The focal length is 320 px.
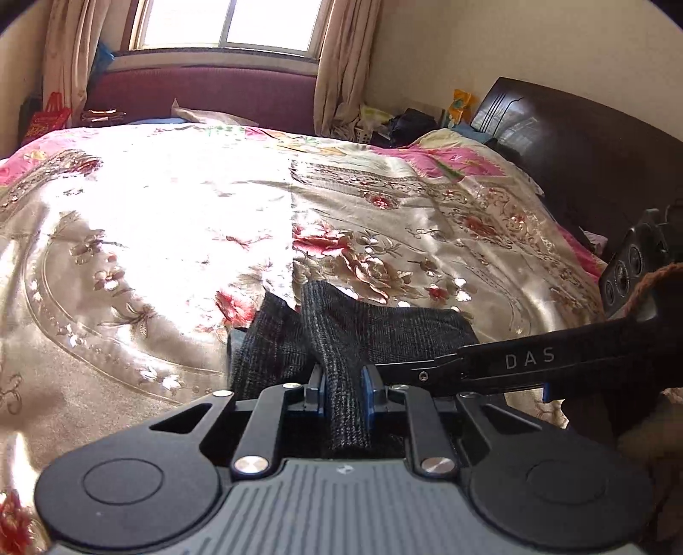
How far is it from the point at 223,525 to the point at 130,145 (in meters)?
1.020

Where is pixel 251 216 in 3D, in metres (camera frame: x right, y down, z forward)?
(-0.149, -0.126, 0.488)

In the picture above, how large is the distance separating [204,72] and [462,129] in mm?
1682

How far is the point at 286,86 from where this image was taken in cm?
184.5

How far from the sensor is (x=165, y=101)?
1.599 m

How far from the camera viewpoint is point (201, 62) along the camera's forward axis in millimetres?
1607

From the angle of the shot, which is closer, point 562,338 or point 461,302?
point 562,338

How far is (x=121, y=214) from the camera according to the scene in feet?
1.277

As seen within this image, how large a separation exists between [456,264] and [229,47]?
2346 millimetres

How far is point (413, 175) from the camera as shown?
904 mm

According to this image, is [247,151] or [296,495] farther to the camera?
[247,151]

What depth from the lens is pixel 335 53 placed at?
1.732m

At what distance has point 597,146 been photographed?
2.721 ft

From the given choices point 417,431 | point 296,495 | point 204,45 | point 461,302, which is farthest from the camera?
point 204,45

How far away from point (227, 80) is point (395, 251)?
6.591 ft

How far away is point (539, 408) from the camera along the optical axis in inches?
11.66

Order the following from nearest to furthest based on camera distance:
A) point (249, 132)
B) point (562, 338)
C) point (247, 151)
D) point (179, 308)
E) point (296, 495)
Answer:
point (296, 495), point (562, 338), point (179, 308), point (247, 151), point (249, 132)

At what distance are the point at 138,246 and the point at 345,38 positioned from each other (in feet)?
7.194

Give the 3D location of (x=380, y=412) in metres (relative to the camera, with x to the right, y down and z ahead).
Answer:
(0.012, 0.038, 0.098)

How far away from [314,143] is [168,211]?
0.792 meters

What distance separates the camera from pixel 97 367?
202mm

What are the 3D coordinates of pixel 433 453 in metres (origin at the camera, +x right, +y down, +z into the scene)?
(0.020, 0.036, 0.064)

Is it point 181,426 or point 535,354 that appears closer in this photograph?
point 181,426
